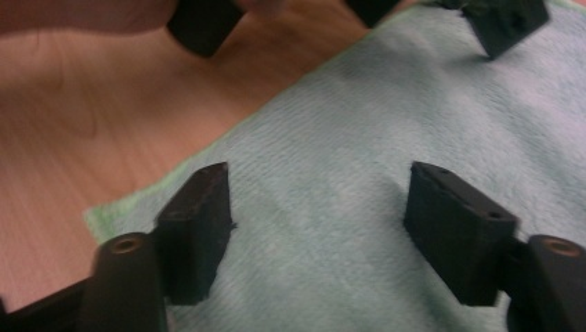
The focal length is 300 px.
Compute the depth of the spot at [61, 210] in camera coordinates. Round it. 11 cm
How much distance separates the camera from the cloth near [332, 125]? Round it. 13 cm
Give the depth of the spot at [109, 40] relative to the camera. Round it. 16 cm
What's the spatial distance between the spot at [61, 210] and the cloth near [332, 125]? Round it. 11 cm
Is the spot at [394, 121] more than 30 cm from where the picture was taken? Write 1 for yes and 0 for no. 0
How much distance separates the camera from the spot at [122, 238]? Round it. 6 cm
